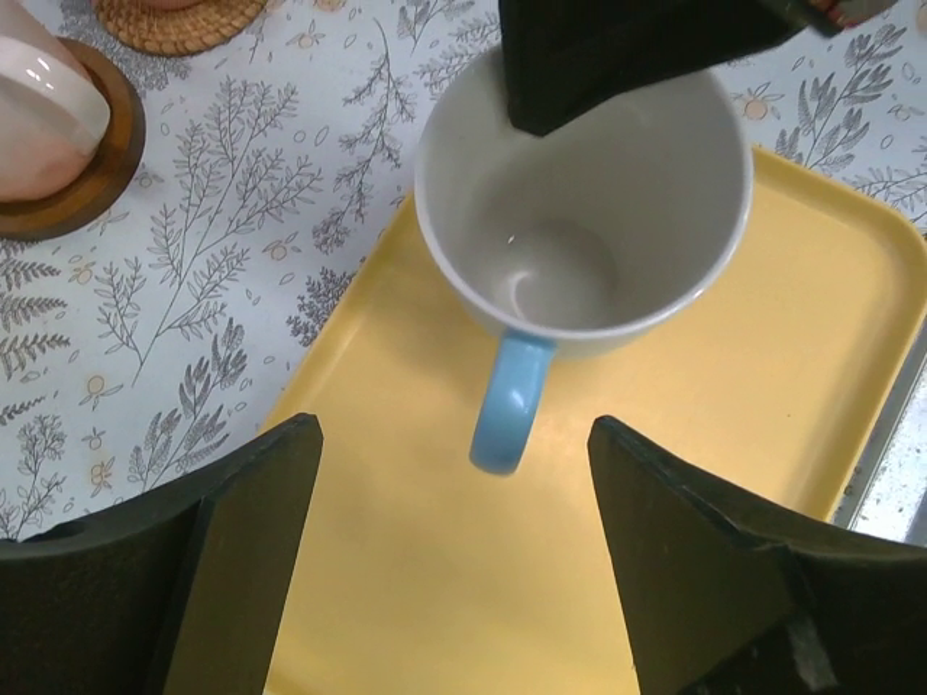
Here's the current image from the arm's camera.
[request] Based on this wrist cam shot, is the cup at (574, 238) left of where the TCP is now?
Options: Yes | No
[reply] No
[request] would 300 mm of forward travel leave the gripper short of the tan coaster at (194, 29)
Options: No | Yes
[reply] No
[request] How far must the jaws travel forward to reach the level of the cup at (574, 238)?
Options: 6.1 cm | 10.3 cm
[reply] 10.3 cm
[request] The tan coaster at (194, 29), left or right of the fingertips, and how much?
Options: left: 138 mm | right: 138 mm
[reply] left: 138 mm
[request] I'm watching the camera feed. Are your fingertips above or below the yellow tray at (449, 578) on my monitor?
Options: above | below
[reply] above
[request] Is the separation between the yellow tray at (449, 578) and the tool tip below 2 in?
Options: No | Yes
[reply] No
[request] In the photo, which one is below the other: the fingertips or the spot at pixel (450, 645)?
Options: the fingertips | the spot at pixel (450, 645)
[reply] the spot at pixel (450, 645)
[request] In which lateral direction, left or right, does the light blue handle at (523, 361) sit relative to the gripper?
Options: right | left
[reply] right
